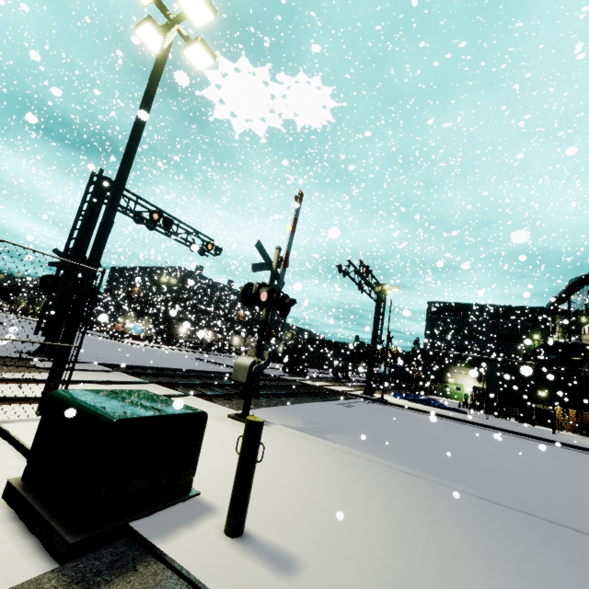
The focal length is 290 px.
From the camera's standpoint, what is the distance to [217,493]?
12.8 ft

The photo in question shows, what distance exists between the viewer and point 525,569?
3.47 metres

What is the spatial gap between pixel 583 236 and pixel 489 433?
36.5ft

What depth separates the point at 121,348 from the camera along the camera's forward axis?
1145 inches

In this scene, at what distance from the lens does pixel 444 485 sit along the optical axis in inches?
229

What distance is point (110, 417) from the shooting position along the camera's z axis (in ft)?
9.67

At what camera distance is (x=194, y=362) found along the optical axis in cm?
2850

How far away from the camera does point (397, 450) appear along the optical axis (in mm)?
9008

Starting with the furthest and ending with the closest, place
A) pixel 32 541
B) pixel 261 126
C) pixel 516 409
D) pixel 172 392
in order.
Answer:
pixel 516 409 → pixel 172 392 → pixel 32 541 → pixel 261 126

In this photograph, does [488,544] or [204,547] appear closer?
[204,547]

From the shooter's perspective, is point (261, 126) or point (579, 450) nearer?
point (261, 126)

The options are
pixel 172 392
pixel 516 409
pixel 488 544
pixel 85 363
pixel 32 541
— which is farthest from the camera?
pixel 516 409

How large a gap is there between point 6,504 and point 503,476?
1075 cm

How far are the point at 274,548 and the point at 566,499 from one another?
849 cm

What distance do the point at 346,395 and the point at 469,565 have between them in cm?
1929

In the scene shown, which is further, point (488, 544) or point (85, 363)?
point (85, 363)

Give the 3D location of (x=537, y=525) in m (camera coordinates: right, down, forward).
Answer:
(3.93, 3.73, 4.77)

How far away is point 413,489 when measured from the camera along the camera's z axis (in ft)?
17.5

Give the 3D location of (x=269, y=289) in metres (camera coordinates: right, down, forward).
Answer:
(-0.69, -0.14, 8.02)

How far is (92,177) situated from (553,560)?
1942 centimetres

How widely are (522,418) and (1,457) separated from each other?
32.6m

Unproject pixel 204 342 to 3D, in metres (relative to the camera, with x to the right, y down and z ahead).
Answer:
(-17.31, 9.32, 56.81)

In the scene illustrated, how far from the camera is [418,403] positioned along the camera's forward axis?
24.0 m
